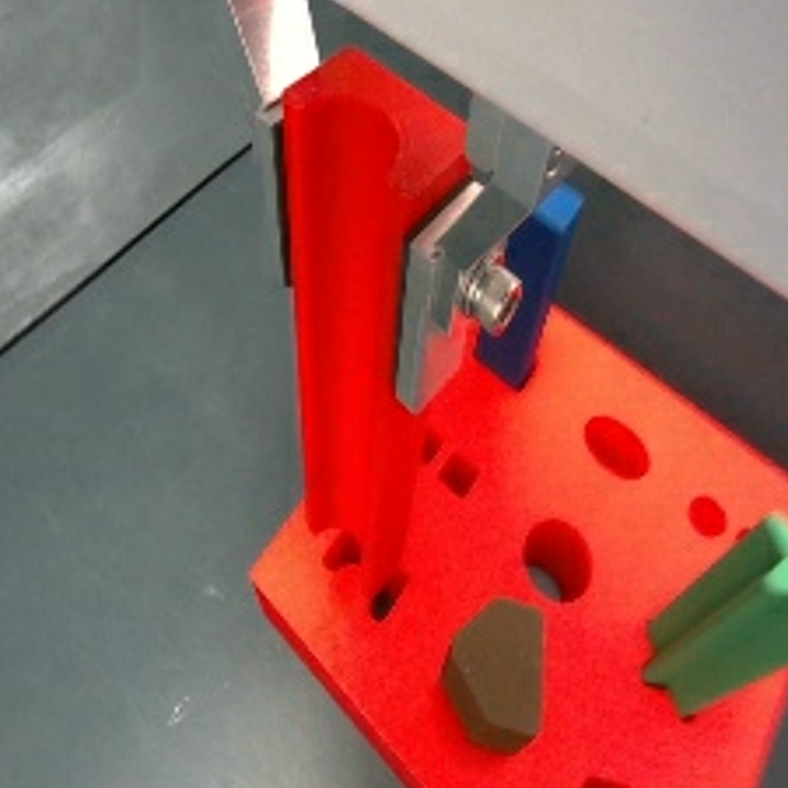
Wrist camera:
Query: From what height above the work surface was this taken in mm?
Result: about 331 mm
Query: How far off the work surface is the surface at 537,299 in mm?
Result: about 110 mm
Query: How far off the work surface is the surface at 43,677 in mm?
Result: about 0 mm
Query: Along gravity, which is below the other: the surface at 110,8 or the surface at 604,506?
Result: the surface at 604,506
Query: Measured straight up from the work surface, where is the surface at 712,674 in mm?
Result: about 90 mm
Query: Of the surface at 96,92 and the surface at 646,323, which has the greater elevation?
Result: the surface at 96,92
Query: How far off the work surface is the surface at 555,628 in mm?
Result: about 50 mm
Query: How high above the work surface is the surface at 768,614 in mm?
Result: about 135 mm
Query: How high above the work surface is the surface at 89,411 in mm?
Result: about 0 mm
